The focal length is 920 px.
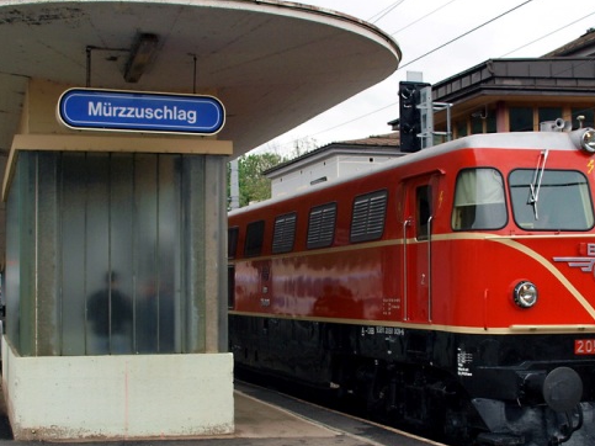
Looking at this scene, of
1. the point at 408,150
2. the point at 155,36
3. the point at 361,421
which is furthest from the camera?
the point at 408,150

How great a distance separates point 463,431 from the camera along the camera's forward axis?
9292 millimetres

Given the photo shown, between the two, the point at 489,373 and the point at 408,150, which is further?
the point at 408,150

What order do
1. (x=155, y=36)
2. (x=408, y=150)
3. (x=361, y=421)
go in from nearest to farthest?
1. (x=155, y=36)
2. (x=361, y=421)
3. (x=408, y=150)

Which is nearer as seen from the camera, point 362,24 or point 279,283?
point 362,24

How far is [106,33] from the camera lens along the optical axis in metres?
8.14

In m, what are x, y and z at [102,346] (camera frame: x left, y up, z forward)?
(1.97, -1.25, 9.27)

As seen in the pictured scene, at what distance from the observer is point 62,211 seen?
30.3 ft

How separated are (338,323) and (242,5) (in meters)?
5.17

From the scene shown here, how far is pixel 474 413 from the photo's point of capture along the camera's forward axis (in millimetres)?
8841

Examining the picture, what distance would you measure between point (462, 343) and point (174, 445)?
9.64ft

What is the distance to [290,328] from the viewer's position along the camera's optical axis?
44.7 ft

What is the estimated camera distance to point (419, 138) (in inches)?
565

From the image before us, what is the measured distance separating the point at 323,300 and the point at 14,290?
396cm

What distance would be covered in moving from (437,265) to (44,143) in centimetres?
409

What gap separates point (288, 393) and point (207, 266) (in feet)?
21.8

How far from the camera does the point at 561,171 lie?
9050mm

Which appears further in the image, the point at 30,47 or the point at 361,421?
the point at 361,421

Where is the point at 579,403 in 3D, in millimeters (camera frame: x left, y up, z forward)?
(-2590, -1657, 8338)

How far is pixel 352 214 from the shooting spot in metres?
11.4

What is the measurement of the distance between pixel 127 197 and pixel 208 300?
1348mm

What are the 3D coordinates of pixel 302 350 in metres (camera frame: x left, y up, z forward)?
(-0.07, -1.83, 13.09)

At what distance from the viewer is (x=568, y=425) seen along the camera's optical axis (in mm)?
8471
